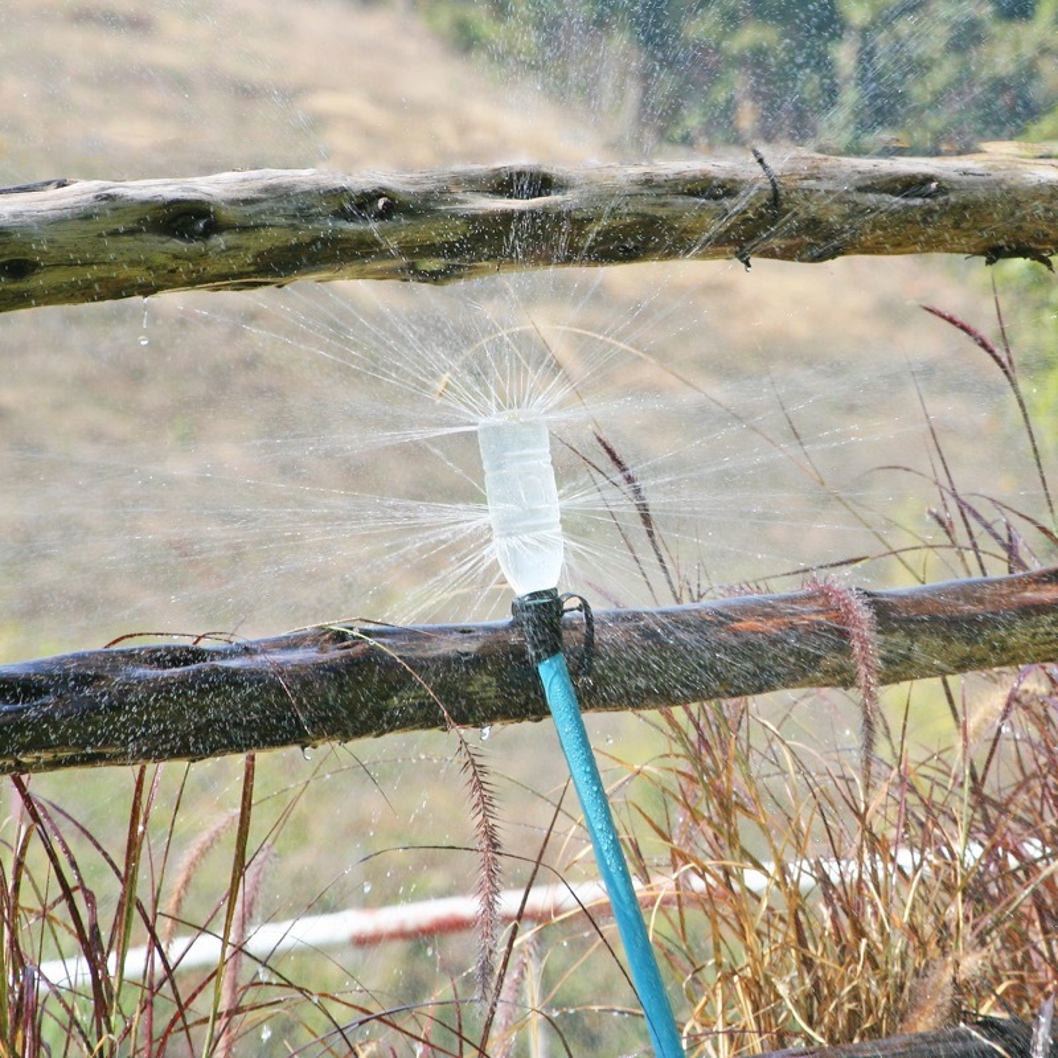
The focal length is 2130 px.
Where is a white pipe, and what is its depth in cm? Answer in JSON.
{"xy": [467, 914], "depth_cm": 265.8}
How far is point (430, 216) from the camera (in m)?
2.326
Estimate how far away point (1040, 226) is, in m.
2.692
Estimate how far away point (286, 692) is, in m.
2.093
